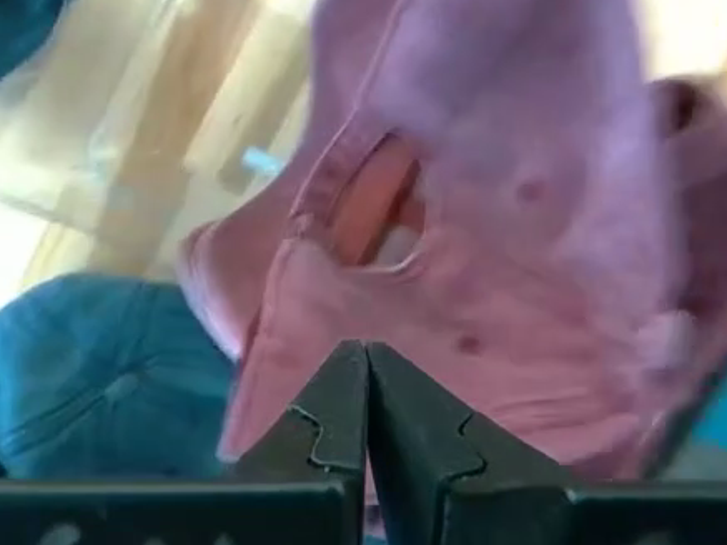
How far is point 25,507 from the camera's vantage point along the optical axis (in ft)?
0.106

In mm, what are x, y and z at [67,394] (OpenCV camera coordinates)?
(-153, 63, 266)

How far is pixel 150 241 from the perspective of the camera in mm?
334

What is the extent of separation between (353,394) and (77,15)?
0.341 meters

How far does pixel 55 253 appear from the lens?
1.079 feet

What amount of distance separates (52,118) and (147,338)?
0.157 meters

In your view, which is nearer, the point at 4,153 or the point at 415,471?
the point at 415,471

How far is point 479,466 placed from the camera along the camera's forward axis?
6.1cm

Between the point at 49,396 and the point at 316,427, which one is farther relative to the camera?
the point at 49,396

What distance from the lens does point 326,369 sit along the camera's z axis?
8.9 centimetres

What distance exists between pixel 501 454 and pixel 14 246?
356 mm

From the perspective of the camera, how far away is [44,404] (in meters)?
0.263

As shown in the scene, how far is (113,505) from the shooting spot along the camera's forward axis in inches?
1.30

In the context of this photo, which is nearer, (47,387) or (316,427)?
(316,427)

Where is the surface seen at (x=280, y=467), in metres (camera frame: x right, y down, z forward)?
(-0.009, 0.021, 0.058)

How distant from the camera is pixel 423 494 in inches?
2.69

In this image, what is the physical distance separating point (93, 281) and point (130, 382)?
0.062 meters

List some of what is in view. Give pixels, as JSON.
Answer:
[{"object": "maroon hat", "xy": [486, 238]}]
